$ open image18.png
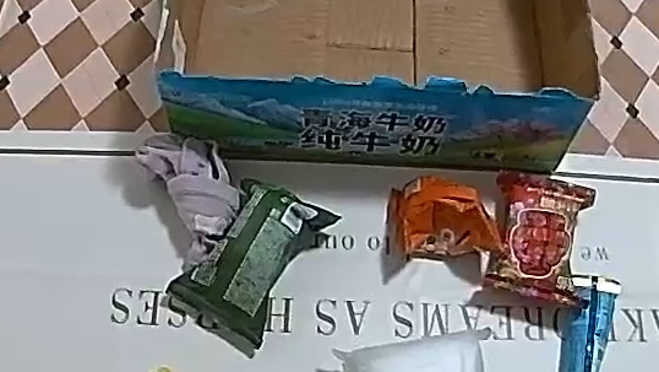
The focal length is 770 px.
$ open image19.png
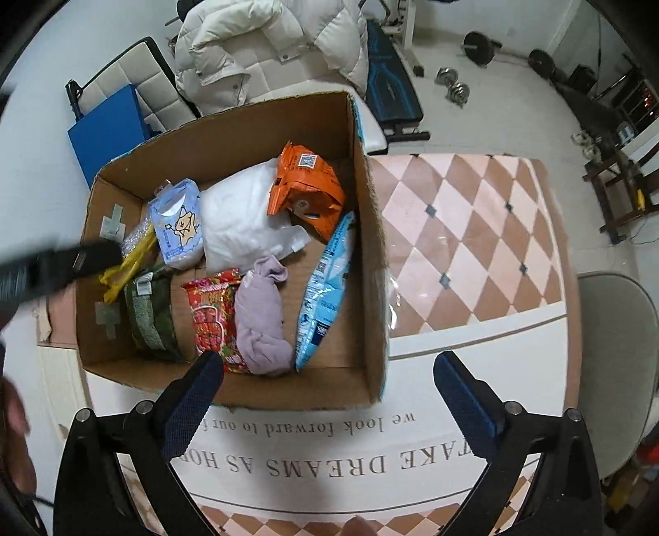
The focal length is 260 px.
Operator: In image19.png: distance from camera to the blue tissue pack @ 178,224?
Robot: Approximately 0.255 m
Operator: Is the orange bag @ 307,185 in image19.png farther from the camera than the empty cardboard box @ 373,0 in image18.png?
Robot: No
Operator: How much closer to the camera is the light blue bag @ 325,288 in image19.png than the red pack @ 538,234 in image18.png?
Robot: 0.355 m
